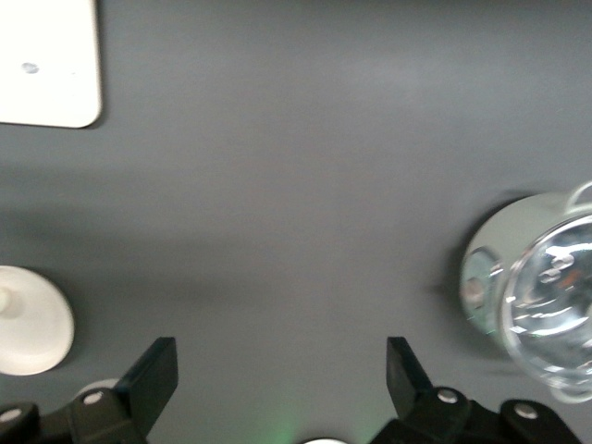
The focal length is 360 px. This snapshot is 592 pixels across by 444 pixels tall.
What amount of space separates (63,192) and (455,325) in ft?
2.201

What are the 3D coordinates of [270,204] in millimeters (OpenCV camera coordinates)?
(-43, -29, 556)

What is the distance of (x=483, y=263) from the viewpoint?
484 millimetres

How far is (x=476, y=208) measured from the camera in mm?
552

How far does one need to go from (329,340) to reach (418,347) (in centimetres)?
15.2

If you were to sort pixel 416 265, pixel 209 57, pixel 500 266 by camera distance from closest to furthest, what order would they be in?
1. pixel 500 266
2. pixel 209 57
3. pixel 416 265

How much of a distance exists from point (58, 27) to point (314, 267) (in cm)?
51.1

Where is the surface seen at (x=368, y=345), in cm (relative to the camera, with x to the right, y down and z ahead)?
(11.9, 20.8, 60.8)

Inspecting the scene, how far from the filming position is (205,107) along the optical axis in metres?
0.525

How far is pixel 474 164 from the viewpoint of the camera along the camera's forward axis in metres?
0.537

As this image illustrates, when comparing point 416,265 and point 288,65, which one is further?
point 416,265

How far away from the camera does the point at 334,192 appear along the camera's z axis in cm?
55.0

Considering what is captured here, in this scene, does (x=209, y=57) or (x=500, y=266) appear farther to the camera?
(x=209, y=57)

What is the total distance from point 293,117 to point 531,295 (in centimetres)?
40.3

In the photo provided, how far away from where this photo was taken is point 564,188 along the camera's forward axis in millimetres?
543

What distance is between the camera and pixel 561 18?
49.1 centimetres

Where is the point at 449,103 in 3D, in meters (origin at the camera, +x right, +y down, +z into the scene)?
(0.219, -0.175, 0.518)

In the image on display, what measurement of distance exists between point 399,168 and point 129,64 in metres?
0.424

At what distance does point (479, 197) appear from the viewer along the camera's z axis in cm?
54.8

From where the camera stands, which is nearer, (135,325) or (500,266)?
(500,266)

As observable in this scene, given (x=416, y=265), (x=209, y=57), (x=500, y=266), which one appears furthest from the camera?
(x=416, y=265)

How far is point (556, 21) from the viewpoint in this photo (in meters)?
0.491

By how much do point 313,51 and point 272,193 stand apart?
21.3cm
